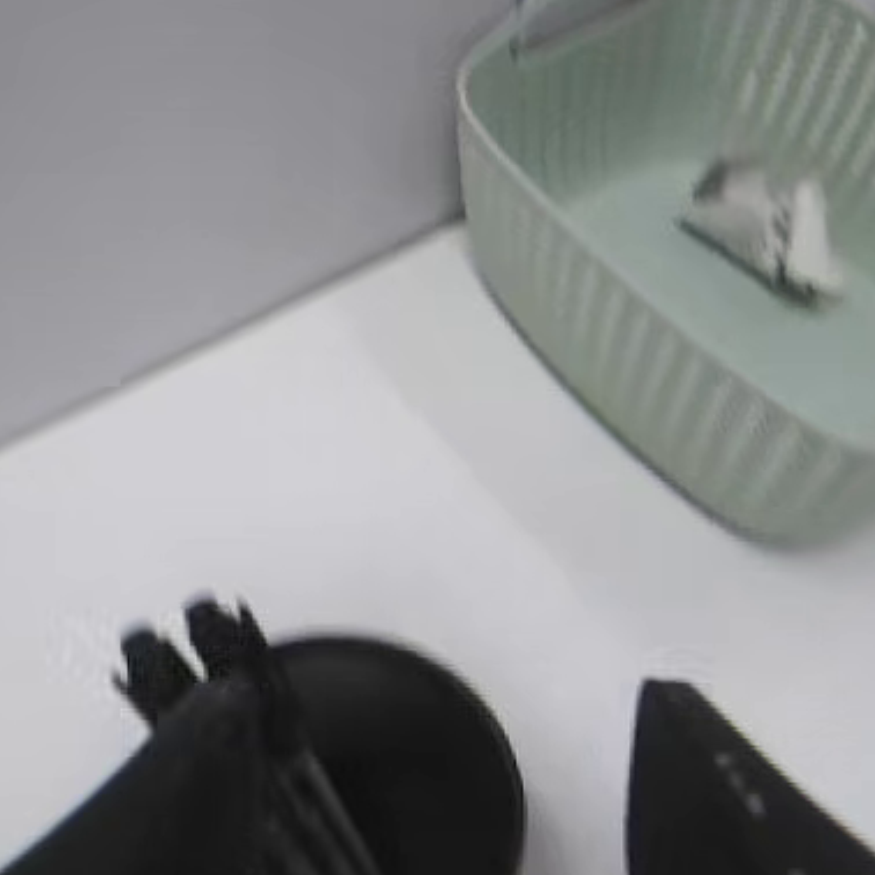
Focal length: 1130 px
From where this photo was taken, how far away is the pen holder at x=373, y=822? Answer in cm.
Close to 24.6 cm.
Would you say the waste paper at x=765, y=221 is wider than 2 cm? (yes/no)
Yes.
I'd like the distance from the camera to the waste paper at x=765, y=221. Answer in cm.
I'd say 43.6 cm.
